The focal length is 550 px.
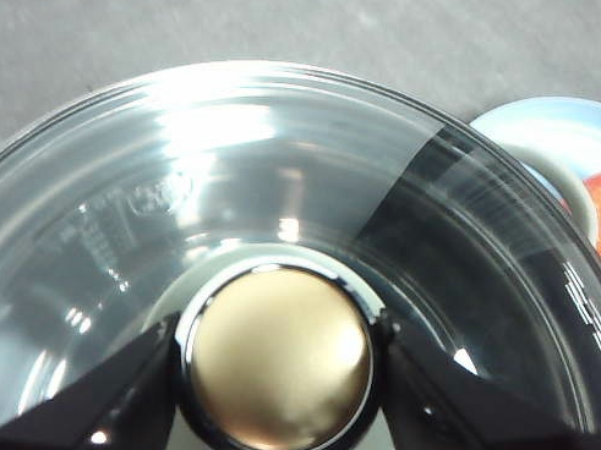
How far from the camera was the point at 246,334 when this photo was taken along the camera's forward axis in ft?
0.376

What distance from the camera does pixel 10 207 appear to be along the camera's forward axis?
189mm

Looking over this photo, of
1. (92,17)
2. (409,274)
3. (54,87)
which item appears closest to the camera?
(409,274)

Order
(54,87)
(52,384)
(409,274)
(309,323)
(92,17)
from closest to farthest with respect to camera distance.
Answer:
(309,323) → (52,384) → (409,274) → (54,87) → (92,17)

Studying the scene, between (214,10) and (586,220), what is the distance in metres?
0.303

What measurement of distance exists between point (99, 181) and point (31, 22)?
258 mm

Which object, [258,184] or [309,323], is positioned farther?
[258,184]

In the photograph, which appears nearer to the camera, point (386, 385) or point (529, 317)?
point (386, 385)

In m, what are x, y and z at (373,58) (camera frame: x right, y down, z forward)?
(0.053, -0.121, 0.404)

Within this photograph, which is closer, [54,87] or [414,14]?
[54,87]

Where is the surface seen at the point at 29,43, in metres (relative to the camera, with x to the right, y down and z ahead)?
(-0.191, -0.128, 0.386)

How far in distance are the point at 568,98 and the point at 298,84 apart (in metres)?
0.240

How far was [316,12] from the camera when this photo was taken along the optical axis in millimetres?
419

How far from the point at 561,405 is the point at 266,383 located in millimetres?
133

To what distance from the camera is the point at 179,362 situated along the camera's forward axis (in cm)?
10.2

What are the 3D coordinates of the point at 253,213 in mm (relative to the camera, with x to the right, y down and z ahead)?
(-20, -5, 232)

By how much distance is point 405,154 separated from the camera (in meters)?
0.221

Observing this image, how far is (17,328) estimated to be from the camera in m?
0.198

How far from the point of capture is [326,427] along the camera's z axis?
108 millimetres

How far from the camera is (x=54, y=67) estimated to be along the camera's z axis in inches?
14.90

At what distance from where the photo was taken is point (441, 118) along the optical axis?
0.720 ft
